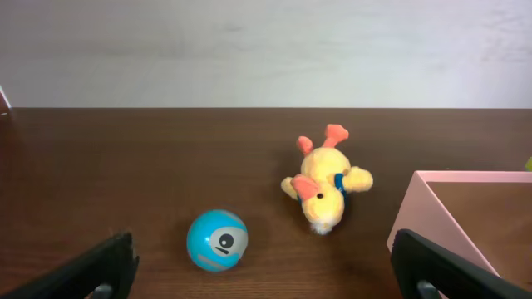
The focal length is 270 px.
end effector to the yellow plush duck axial - 0.208 m
forward gap from the jaw tips along the approach axis to the blue ball - 0.111 m
end effector lateral offset to the blue ball - Left by 0.044 m
